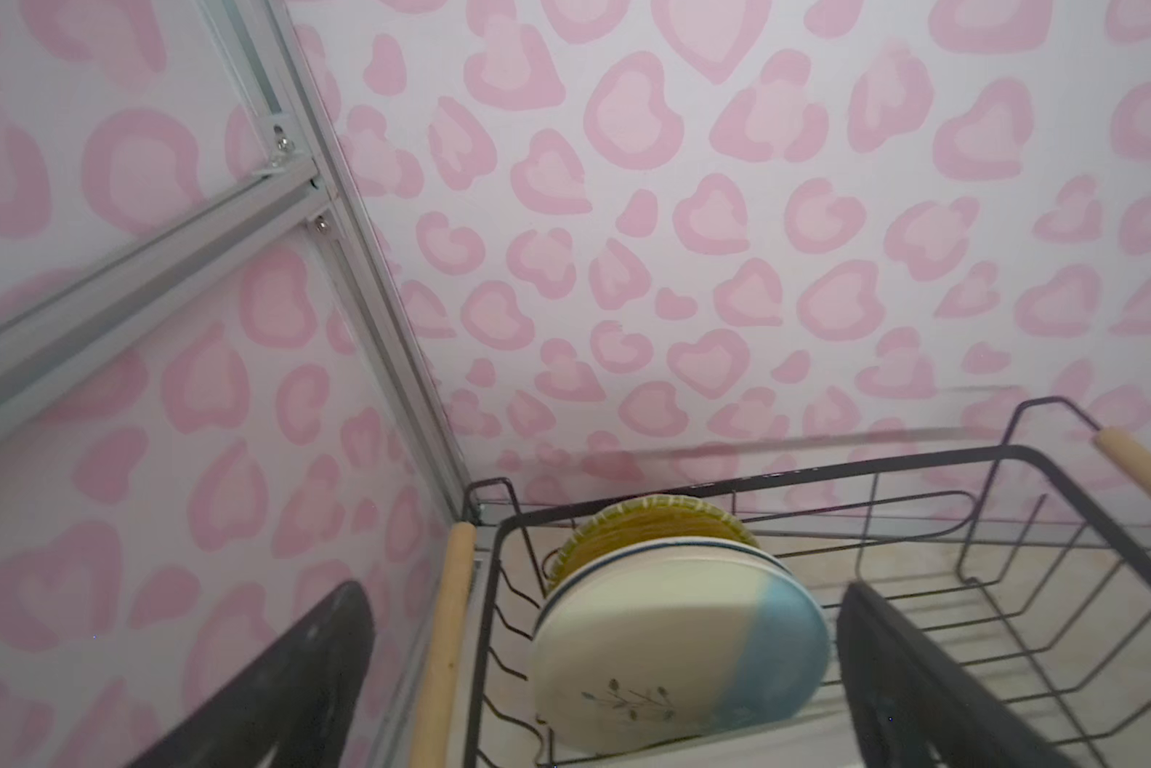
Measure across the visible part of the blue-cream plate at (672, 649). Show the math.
True size ≈ 19.3 cm
Opposite edges: (530, 667), (820, 610)
Size in the image = √((820 - 530)² + (667 - 610)²) = 296 px
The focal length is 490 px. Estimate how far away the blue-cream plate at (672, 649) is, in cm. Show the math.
Depth = focal length · true size / size in the image = 490 · 19.3 / 296 = 31.9 cm
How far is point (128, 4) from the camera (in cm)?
26.8
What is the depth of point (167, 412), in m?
0.287
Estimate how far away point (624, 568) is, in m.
0.302
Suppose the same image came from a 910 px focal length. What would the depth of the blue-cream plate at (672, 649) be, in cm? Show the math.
Depth = focal length · true size / size in the image = 910 · 19.3 / 296 = 59.3 cm
